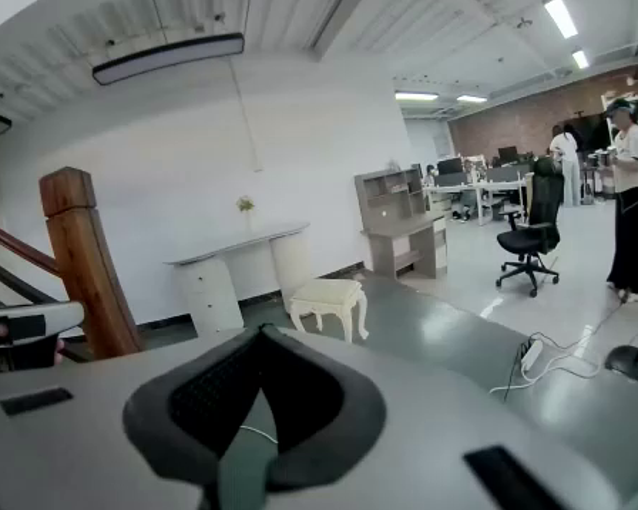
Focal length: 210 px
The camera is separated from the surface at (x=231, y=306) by 153 cm.
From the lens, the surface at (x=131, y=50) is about 79 cm away.
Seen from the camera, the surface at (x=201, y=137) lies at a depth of 154 cm.
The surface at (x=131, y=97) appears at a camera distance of 115 cm.
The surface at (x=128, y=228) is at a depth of 143 cm.
